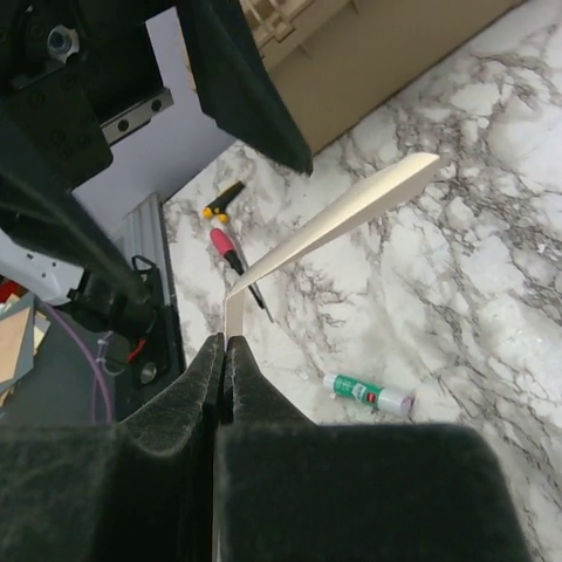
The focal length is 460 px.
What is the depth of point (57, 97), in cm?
18.5
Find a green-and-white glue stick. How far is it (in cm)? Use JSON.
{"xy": [386, 398], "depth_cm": 39.2}
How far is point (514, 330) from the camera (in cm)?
36.7
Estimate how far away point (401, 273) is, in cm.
45.8
